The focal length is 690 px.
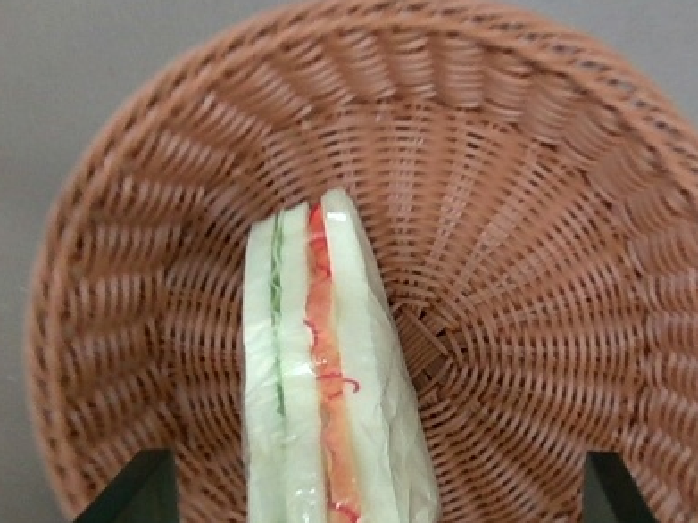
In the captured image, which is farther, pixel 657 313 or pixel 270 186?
pixel 270 186

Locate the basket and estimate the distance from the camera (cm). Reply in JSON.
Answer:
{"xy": [577, 252], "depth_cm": 29.7}

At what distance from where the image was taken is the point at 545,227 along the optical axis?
298mm

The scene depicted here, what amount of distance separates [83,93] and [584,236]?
0.23m

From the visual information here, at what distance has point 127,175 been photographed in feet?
0.93

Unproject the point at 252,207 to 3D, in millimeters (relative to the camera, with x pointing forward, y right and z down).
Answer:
(317, -42, -24)

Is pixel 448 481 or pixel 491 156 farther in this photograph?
pixel 448 481

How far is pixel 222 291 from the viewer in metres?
0.32

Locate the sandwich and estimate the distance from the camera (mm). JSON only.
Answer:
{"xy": [331, 418], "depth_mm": 237}

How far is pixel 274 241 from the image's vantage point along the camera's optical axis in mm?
285

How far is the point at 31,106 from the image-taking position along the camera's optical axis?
32.8 cm

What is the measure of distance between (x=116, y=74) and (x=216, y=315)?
11.6 centimetres

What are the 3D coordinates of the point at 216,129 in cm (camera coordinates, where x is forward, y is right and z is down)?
(29.3, -5.3, -5.5)

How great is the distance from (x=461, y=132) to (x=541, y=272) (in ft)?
0.23

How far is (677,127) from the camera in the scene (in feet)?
0.80

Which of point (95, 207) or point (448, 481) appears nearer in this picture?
point (95, 207)

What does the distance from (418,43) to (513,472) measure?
0.20m

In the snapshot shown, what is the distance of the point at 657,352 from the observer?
0.948 ft

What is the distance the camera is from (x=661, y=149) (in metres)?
0.25
